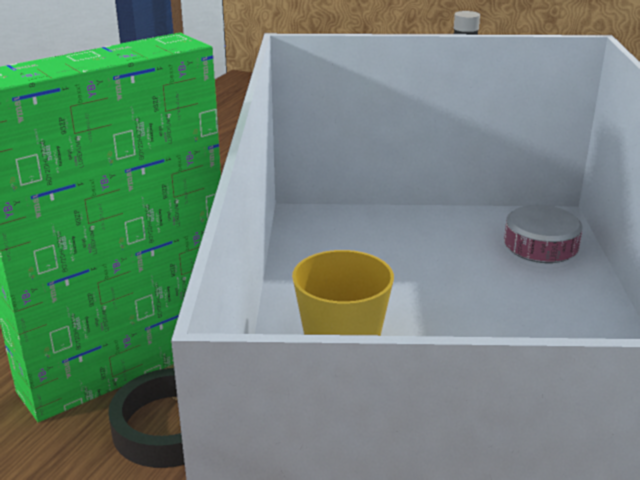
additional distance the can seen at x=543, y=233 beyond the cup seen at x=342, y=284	12.9 centimetres
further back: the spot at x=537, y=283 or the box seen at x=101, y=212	the spot at x=537, y=283
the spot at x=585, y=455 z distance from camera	47.2 centimetres
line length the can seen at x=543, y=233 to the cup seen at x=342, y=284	26.5 centimetres
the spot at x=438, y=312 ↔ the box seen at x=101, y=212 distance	36.1 centimetres
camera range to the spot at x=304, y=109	100.0 centimetres
